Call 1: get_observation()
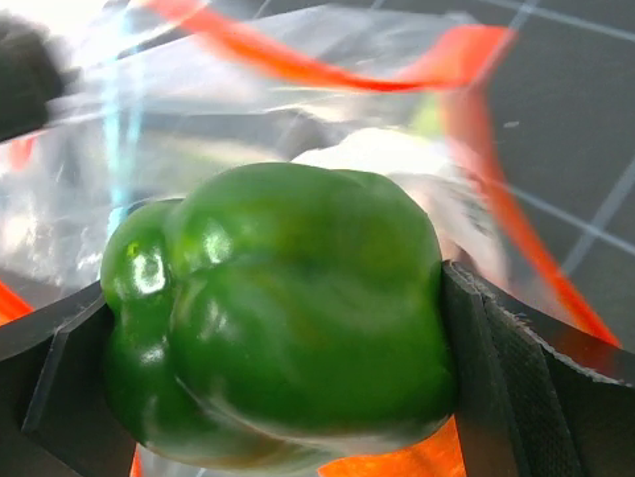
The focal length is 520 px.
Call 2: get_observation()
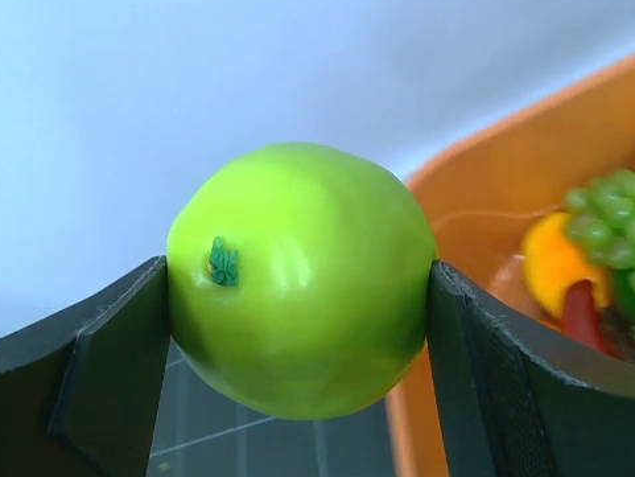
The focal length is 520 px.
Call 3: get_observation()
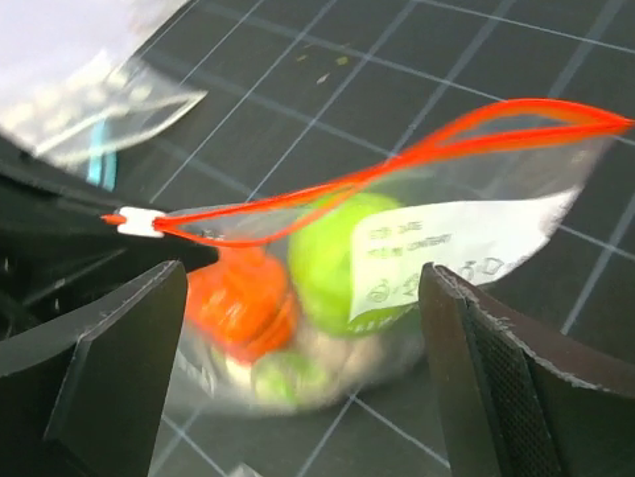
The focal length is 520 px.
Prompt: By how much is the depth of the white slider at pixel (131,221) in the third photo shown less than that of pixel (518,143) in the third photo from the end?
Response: 0.088m.

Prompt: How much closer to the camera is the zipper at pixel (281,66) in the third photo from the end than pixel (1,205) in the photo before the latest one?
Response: 0.149m.

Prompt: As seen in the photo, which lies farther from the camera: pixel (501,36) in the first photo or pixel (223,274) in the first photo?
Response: Pixel (501,36) in the first photo.

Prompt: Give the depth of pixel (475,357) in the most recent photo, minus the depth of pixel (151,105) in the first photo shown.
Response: -0.334m.

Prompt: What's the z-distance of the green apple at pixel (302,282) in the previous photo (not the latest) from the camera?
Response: Approx. 0.117m.

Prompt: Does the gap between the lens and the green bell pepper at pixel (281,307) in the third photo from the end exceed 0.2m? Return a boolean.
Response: False

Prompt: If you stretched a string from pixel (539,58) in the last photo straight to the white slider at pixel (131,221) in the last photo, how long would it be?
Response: Approx. 0.481m.

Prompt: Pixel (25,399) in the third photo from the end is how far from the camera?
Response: Approx. 0.077m.

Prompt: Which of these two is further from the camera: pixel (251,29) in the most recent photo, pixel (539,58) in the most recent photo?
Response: Pixel (251,29) in the most recent photo.

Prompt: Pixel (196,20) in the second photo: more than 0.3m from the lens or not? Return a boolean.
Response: True

